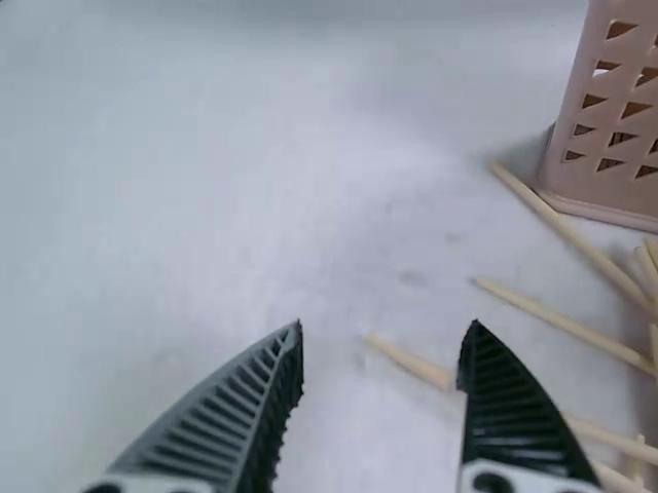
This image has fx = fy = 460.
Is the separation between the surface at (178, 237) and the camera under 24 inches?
Yes
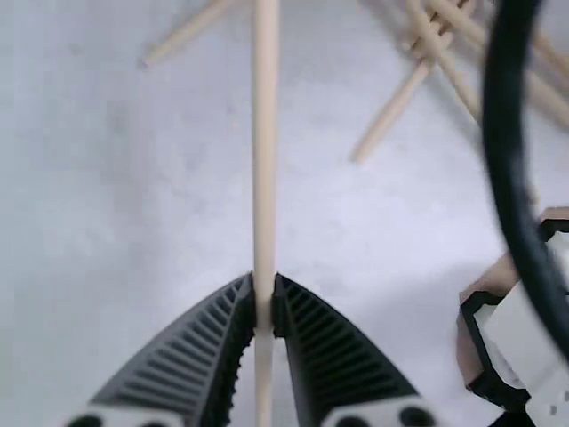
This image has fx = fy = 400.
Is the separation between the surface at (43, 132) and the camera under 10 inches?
Yes
